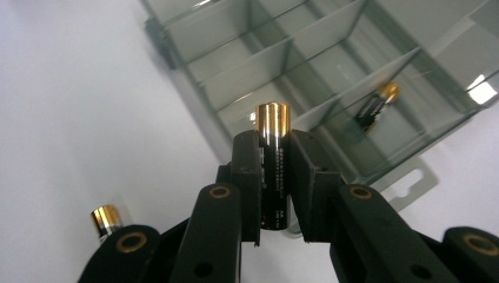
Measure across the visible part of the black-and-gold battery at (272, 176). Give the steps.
Real size ≈ 4.7 cm
Edges: (272, 103), (272, 229)
Apparent size = 229 − 103 = 126 px
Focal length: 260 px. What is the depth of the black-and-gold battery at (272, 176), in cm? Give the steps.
Distance from the camera = focal length × real size ÷ apparent size = 260 × 4.7 ÷ 126 = 9.7 cm
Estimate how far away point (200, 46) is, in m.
0.19
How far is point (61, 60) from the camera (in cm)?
20.5
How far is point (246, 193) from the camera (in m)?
0.08
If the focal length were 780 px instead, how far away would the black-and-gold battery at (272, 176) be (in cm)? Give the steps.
Distance from the camera = focal length × real size ÷ apparent size = 780 × 4.7 ÷ 126 = 29.1 cm
